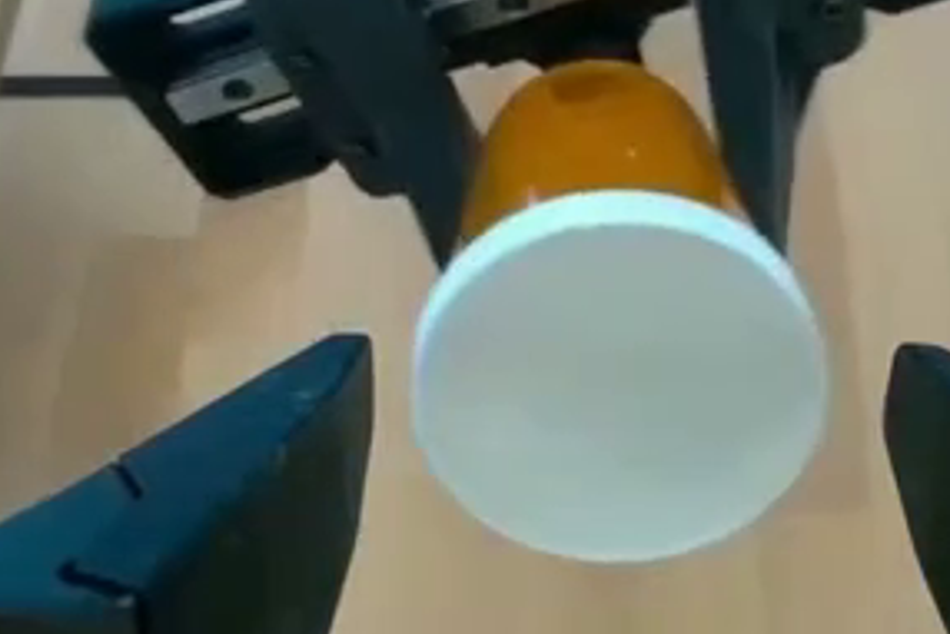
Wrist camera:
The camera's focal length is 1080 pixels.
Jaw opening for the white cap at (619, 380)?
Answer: 0.044 m
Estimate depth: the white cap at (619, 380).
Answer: Around 0.116 m.
